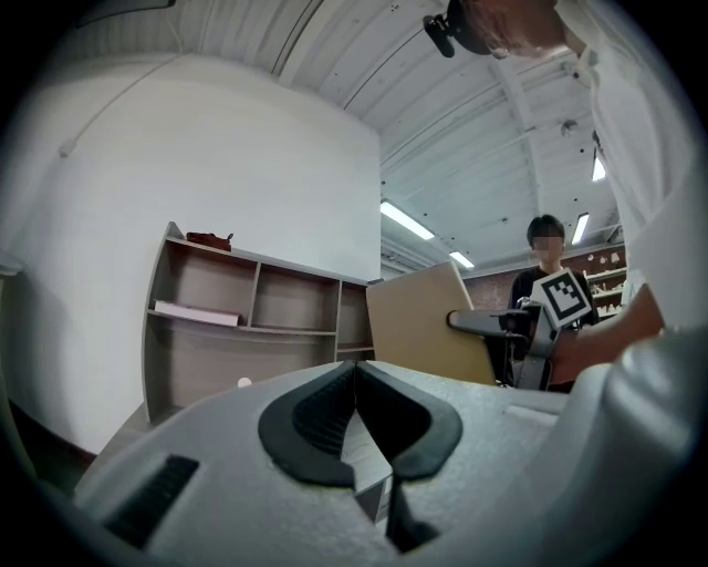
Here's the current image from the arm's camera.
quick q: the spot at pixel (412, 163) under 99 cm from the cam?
no
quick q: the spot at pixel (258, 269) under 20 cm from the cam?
no
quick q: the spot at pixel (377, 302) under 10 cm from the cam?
no
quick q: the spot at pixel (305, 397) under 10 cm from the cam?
yes
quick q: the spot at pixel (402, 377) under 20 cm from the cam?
yes
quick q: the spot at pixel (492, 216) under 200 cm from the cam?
no
